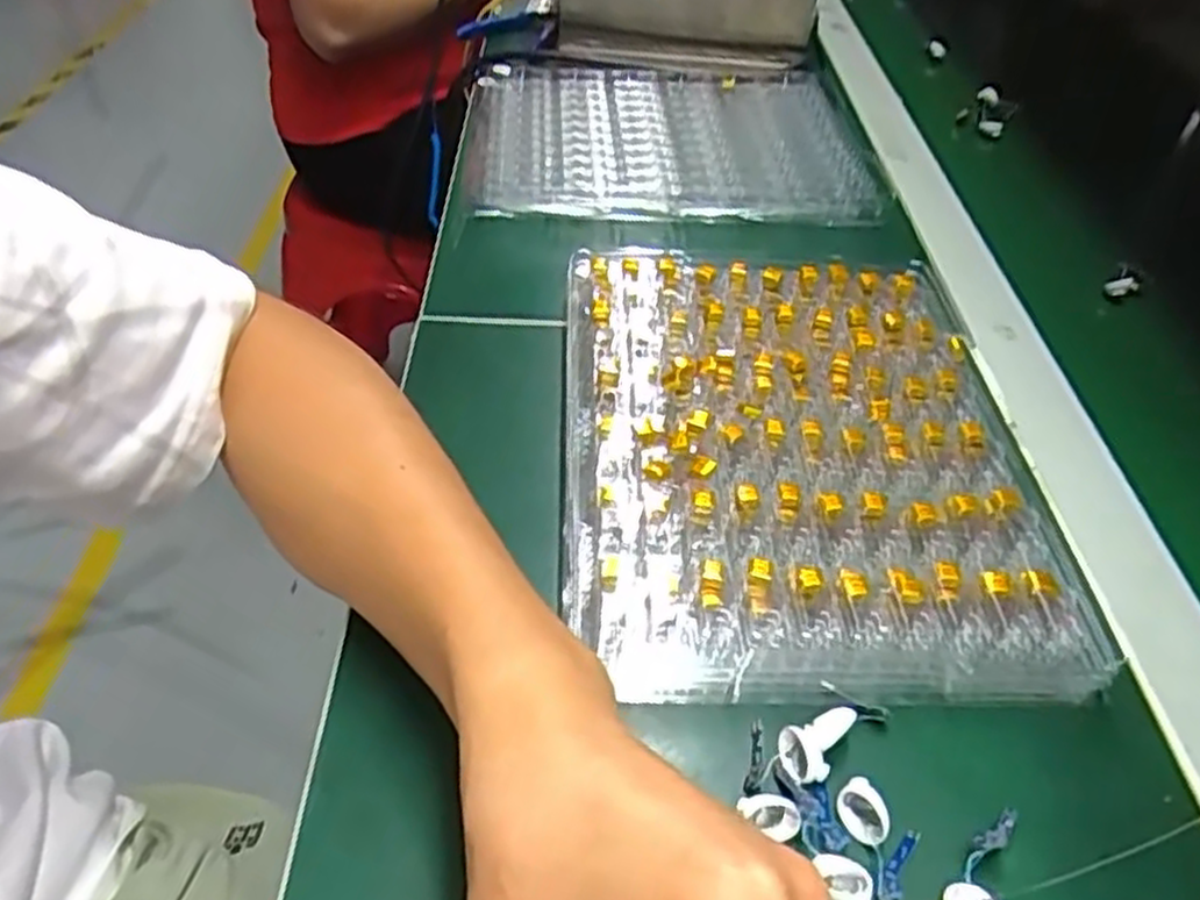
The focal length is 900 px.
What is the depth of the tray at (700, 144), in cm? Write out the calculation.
Endpoints: (465, 136), (864, 152)
Physical size ≈ 27.5 cm
Size in pixels = √((864 − 465)² + (152 − 136)²) = 399 px
Distance = focal length × physical size ÷ size in pixels = 900 × 27.5 ÷ 399 = 62.0 cm
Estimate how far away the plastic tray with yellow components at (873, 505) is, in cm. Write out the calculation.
Endpoints: (561, 610), (1097, 610)
Physical size ≈ 23.7 cm
Size in pixels = 1097 − 561 = 536 px
Distance = focal length × physical size ÷ size in pixels = 900 × 23.7 ÷ 536 = 39.8 cm
